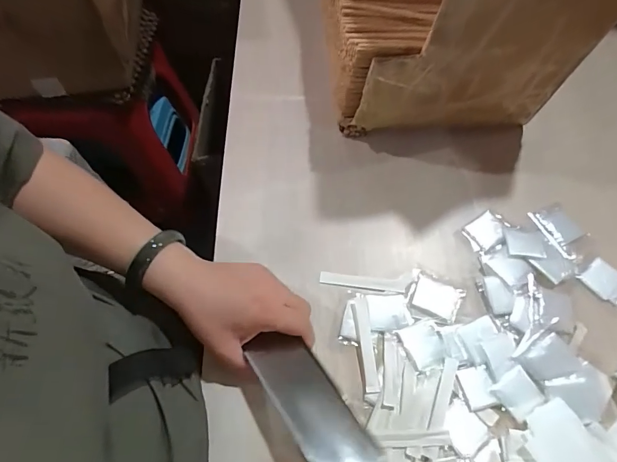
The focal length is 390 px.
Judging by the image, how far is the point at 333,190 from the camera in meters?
0.489

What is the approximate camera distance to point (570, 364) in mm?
383

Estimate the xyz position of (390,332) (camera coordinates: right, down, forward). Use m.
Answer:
(0.084, 0.104, 0.401)

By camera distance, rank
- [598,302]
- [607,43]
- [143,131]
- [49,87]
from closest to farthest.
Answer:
1. [598,302]
2. [607,43]
3. [49,87]
4. [143,131]

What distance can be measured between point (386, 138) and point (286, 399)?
344 mm

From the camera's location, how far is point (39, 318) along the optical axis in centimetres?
22.3

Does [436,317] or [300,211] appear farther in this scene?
[300,211]

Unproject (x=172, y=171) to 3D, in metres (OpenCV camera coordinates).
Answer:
(-0.318, -0.138, 0.918)

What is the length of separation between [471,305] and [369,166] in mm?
200

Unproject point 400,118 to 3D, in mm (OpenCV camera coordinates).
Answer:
(109, -133, 465)

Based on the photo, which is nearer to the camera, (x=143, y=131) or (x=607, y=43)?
(x=607, y=43)

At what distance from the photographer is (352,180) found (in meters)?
0.488

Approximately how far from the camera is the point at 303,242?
0.458 meters

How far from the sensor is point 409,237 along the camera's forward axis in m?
0.454

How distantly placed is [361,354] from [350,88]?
289 millimetres

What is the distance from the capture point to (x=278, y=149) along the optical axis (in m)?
0.517

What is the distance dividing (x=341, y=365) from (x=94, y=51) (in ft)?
2.041

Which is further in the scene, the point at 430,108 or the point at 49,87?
the point at 49,87

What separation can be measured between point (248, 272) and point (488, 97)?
341 millimetres

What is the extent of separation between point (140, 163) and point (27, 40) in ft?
1.005

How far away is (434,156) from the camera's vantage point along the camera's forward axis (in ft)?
1.642

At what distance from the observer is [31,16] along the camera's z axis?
0.573 meters

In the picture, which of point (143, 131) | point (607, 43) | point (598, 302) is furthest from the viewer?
point (143, 131)
